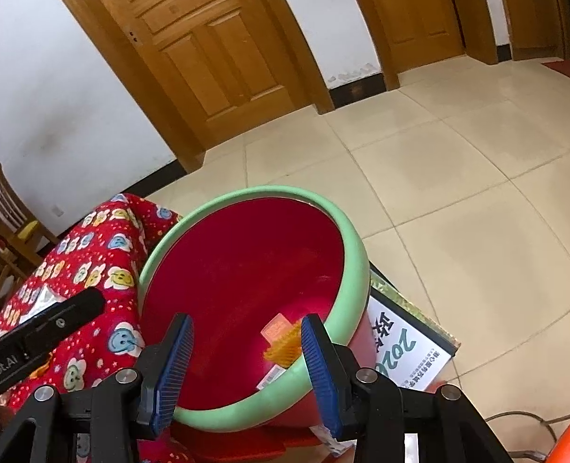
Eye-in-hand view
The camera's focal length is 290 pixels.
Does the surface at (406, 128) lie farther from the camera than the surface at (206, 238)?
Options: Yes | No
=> Yes
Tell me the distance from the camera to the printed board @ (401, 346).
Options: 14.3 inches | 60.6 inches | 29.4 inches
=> 14.3 inches
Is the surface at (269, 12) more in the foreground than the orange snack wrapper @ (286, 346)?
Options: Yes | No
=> No
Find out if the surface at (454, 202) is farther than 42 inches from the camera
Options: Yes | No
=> No
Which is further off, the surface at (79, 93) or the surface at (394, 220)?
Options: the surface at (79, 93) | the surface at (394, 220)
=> the surface at (79, 93)
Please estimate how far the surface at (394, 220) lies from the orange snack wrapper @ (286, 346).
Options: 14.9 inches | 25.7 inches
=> 25.7 inches
